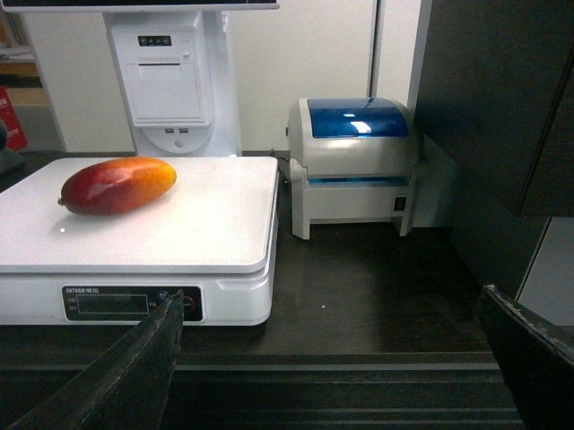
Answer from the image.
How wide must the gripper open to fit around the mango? Approx. 5.9 cm
